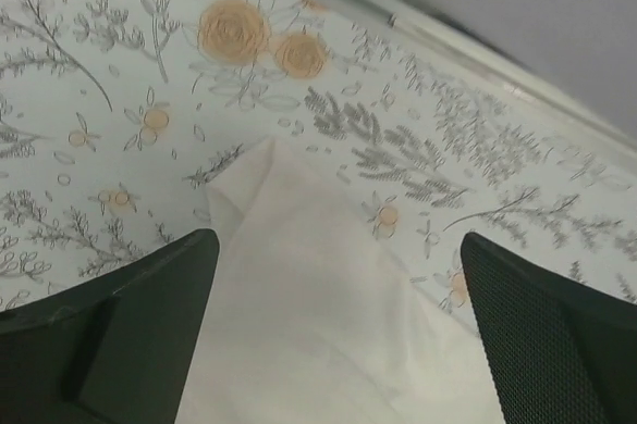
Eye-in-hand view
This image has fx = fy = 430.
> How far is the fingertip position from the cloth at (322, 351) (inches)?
~4.3 inches
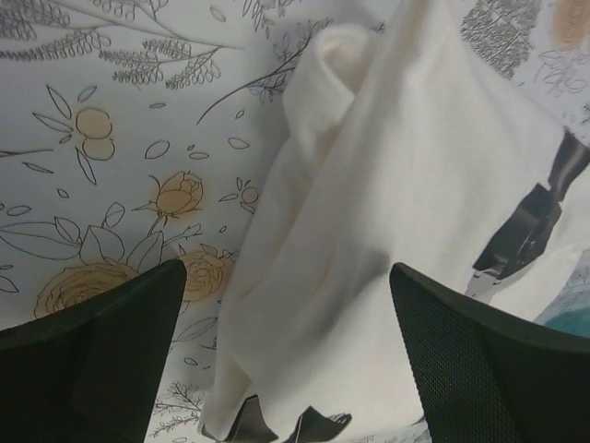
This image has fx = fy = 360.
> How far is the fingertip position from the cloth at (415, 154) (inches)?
~2.6 inches
